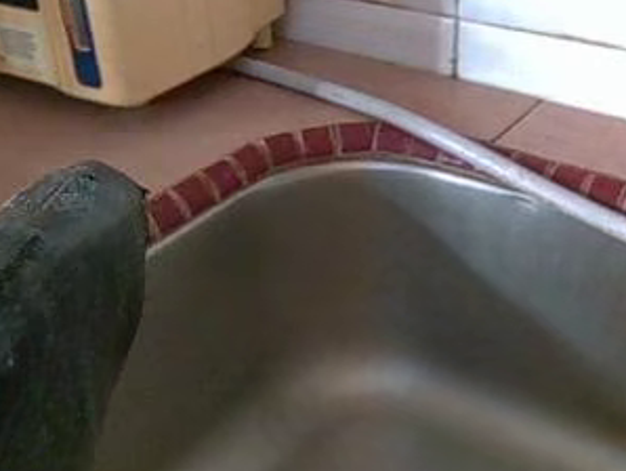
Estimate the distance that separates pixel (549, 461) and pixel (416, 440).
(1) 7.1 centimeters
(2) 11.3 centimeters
1

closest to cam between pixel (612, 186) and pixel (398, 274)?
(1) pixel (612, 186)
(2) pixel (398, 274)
1

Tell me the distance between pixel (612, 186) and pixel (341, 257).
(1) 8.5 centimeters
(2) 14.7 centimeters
2

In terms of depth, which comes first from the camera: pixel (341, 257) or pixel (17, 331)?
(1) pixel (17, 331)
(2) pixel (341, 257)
1

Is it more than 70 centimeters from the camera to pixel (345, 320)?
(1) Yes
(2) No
2

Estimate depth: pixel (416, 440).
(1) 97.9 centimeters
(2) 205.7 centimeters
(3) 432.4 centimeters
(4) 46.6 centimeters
4

